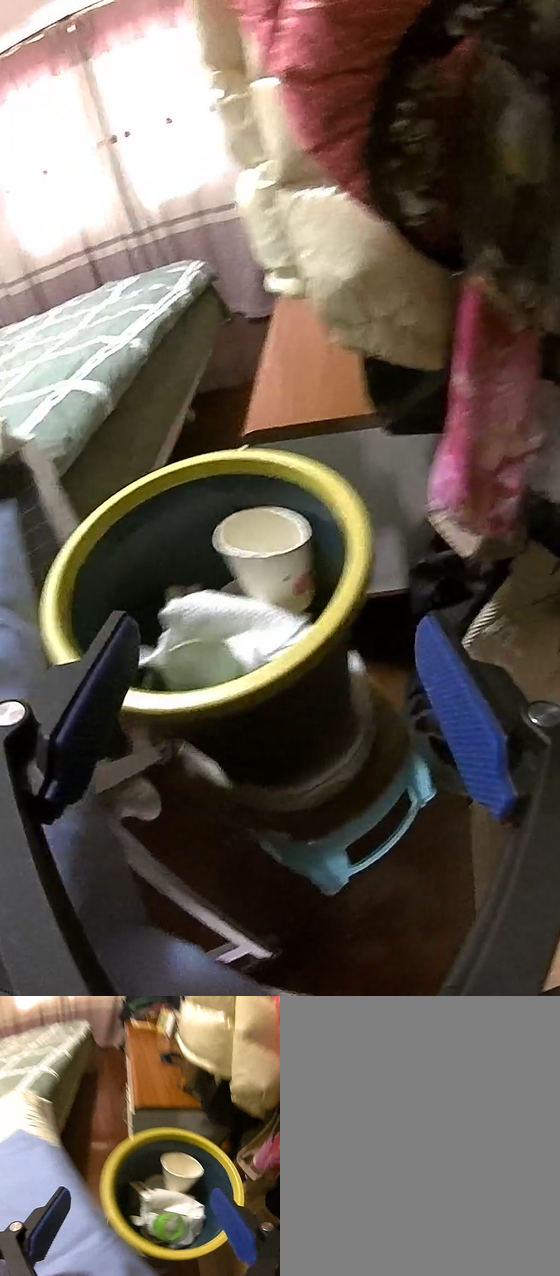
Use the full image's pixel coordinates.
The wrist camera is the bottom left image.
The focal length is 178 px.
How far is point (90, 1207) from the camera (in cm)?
18.6
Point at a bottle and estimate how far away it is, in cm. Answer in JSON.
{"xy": [167, 1224], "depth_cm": 27.6}
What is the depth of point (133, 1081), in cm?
69.9
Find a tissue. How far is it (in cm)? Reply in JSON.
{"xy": [177, 1205], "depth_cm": 32.3}
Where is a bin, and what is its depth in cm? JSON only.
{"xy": [111, 1164], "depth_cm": 27.6}
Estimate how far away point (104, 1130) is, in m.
1.453
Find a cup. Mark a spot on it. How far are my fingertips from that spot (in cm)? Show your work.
Where the fingertips would meet: at (138, 1187), depth ~ 13.1 cm
Cup: at (180, 1171), depth ~ 33.5 cm
Forward = object depth - fingertip depth = 33.5 - 13.1 = 20.4 cm
Right of the fingertips ~ 8.2 cm
Down from the fingertips ~ 2.5 cm
Total distance = sqrt(forward**2 + right**2 + down**2) = sqrt(20.4**2 + 8.2**2 + 2.5**2) = 22.1 cm
